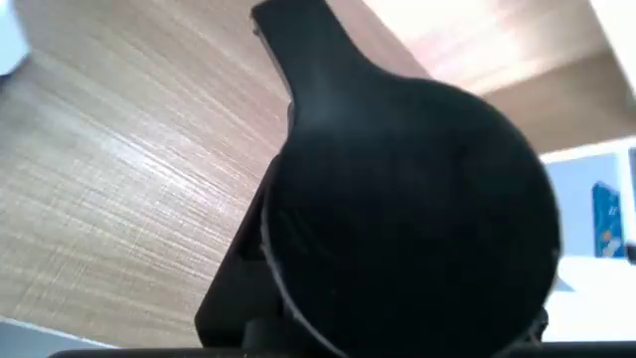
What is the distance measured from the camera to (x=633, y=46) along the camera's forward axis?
0.739 feet

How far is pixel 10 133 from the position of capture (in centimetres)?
21.4

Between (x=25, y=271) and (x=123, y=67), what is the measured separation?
0.161m

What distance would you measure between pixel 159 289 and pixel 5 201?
0.380 ft

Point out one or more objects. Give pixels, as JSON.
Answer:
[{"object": "dark bottle", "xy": [407, 219]}]

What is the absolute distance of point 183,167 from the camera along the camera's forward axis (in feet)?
0.919

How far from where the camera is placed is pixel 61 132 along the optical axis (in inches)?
9.09

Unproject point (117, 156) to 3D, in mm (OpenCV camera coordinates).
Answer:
(-156, -17, 251)

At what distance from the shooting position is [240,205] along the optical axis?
1.006ft

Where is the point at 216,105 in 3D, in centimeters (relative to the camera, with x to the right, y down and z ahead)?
(-9.5, -6.8, 30.2)

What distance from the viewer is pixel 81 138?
0.238 m

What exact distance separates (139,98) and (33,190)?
0.099 meters

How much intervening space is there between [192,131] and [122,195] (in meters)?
0.078

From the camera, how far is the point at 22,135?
21.8 cm

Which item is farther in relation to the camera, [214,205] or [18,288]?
[214,205]

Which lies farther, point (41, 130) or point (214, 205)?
point (214, 205)

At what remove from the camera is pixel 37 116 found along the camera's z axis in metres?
0.224
